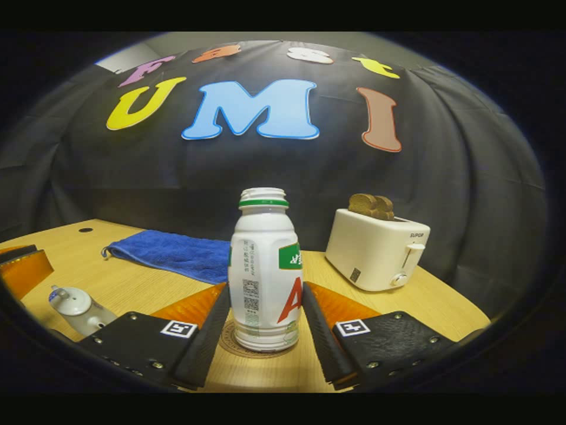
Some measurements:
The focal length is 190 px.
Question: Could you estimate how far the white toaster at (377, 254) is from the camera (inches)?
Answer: Looks like 11.0 inches.

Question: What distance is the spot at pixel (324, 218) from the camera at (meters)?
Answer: The depth is 0.525 meters.

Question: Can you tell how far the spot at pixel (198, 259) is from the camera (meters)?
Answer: Its depth is about 0.333 meters.

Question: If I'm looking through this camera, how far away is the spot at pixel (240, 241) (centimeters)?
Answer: About 12.6 centimeters.

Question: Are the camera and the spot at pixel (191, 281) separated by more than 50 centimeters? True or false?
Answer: False.

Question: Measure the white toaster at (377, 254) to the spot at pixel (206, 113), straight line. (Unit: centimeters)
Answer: About 58.0 centimeters.

